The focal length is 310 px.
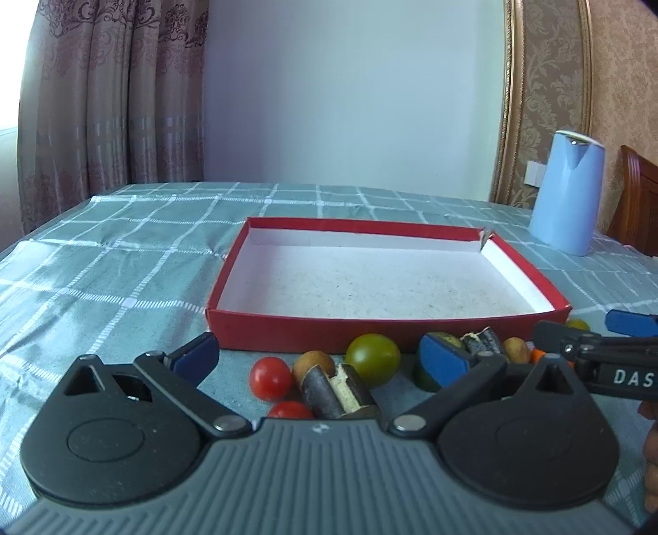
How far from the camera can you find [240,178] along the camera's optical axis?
4.273 ft

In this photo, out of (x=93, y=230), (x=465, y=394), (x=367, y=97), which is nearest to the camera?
(x=465, y=394)

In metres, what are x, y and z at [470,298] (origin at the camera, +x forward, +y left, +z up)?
(0.290, -0.155, -0.039)

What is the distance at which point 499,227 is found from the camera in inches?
20.92

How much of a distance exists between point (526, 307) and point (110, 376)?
1.158 feet

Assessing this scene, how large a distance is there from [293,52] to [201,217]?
970 mm

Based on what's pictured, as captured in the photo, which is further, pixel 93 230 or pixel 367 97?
pixel 367 97

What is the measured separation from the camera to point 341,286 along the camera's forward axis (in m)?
0.29

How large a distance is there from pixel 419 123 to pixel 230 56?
84.6 cm

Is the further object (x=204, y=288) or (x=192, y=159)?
(x=192, y=159)

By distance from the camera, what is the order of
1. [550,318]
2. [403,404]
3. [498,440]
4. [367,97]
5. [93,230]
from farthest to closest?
[367,97] > [93,230] > [550,318] > [403,404] > [498,440]

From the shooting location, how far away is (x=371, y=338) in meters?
0.18

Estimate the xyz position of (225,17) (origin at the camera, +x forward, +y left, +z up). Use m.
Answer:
(0.984, 0.416, 1.067)

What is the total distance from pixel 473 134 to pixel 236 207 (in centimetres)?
98.1

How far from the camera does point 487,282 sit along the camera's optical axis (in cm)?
32.0

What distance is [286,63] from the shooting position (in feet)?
3.46

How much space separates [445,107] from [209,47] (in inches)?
40.79

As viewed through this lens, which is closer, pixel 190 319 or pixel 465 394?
pixel 465 394

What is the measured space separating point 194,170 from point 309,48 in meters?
0.74

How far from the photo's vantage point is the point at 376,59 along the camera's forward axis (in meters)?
0.98

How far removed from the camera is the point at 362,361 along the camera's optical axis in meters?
0.18

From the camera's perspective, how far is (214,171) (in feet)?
4.31

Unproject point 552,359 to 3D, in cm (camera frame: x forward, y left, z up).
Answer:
(7.3, -7.3, -3.1)
